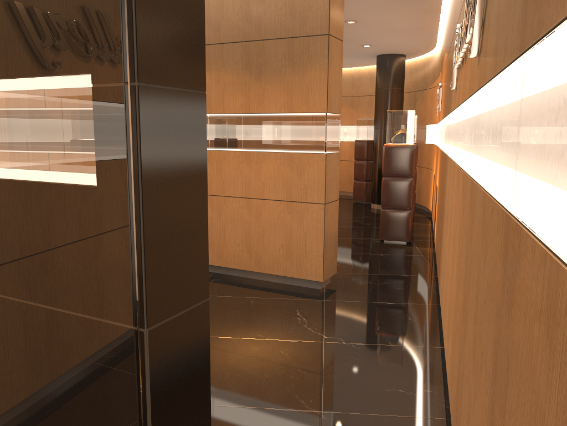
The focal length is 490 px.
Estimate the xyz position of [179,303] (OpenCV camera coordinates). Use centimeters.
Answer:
(-41, 36, 196)

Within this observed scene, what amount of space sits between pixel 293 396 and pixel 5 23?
8.66 ft

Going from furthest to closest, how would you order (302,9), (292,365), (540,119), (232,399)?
1. (302,9)
2. (292,365)
3. (232,399)
4. (540,119)

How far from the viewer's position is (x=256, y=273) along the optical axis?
18.4ft

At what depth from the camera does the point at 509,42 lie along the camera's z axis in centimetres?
142

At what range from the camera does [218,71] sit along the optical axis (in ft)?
17.7

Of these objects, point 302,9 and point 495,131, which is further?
point 302,9

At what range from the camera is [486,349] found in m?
1.55

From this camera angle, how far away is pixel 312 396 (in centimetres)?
312

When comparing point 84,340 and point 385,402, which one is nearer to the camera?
point 84,340

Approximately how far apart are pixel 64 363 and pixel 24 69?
2.69 ft

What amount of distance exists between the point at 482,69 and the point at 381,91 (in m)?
8.75

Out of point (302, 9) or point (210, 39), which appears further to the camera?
point (210, 39)

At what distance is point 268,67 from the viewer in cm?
511

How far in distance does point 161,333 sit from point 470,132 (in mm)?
1794

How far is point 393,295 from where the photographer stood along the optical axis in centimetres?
510

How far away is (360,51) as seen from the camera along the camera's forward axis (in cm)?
1006

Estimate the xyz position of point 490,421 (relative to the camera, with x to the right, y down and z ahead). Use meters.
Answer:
(0.59, 0.59, 1.40)

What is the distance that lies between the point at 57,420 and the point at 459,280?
2.05 m

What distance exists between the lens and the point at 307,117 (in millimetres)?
4999

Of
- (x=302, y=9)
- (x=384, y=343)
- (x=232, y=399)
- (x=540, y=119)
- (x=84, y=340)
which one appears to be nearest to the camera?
(x=540, y=119)

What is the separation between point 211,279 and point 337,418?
295 centimetres

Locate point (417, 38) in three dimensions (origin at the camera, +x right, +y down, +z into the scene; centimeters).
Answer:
(237, -307, 866)
